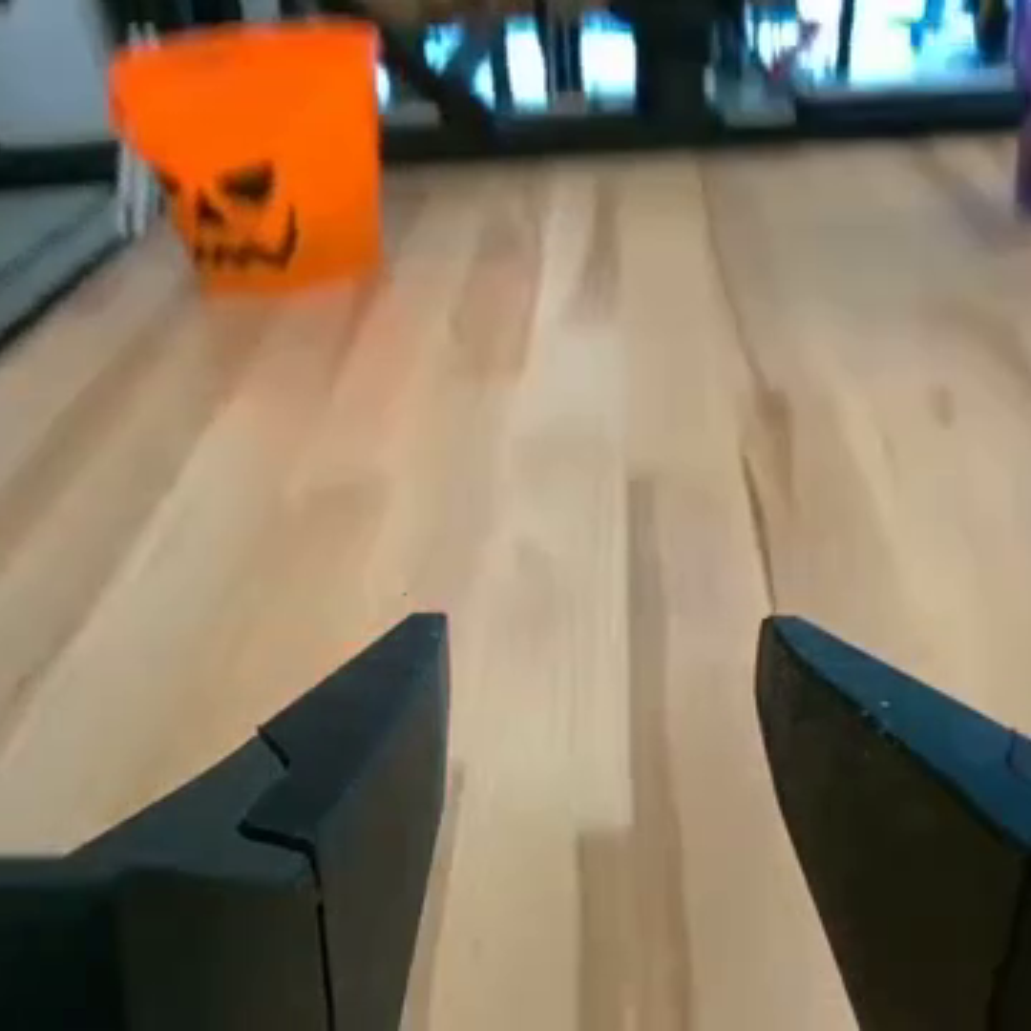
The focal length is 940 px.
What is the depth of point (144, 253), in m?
0.577
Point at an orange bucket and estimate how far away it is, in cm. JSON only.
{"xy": [241, 98], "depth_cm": 44.8}
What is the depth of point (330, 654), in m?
0.276
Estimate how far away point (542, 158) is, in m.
0.684
